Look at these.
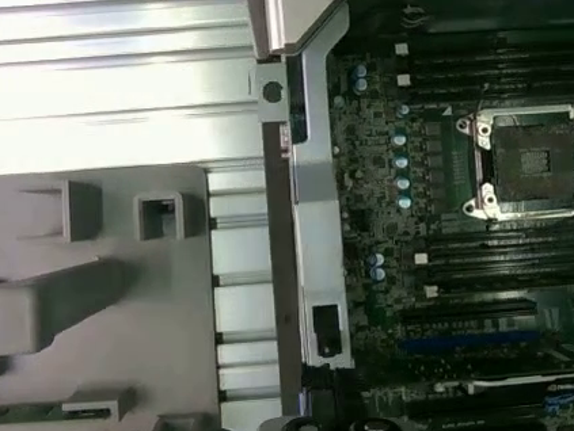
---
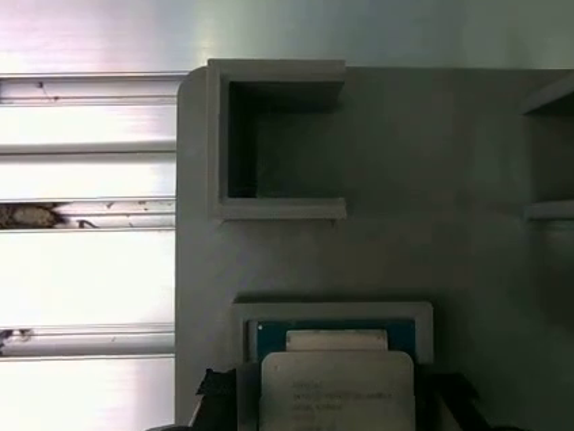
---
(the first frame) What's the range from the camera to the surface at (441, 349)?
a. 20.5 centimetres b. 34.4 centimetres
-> b
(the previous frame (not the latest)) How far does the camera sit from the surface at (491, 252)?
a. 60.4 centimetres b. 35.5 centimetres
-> b
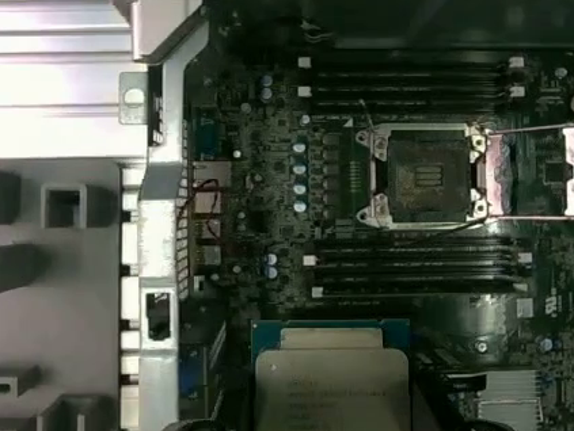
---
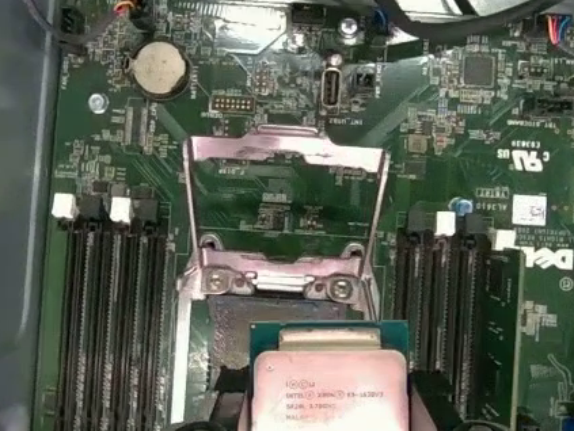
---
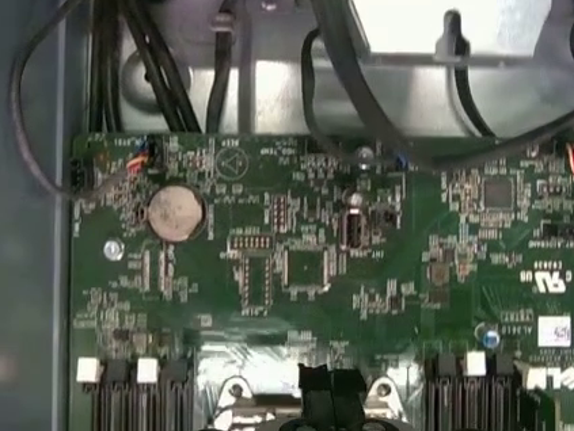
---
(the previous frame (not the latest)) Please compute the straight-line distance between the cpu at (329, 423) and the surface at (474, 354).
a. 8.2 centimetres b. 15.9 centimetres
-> a
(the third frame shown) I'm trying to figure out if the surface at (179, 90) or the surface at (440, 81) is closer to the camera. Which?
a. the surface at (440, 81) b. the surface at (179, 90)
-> b
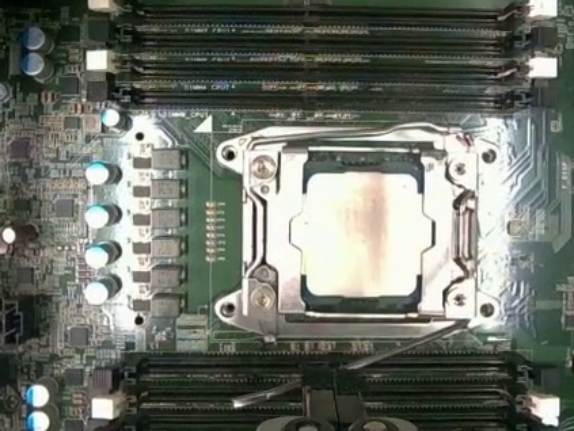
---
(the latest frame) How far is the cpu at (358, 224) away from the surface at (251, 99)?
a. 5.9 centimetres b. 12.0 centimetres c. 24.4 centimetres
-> a
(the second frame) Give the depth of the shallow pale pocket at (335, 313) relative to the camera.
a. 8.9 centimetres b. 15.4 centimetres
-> b
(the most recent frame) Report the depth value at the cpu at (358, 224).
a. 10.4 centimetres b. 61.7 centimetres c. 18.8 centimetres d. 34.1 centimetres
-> c
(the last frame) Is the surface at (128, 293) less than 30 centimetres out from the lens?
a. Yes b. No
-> a
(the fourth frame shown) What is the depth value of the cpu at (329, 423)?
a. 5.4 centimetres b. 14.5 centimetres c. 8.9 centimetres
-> b
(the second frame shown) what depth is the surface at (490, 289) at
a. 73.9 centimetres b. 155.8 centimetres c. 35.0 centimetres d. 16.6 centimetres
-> d
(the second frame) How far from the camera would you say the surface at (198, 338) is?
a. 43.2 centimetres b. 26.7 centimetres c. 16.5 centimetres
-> c
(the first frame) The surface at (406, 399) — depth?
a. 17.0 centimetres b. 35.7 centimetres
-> b
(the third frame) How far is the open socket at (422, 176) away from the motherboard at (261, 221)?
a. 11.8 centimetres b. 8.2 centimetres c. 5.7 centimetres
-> a
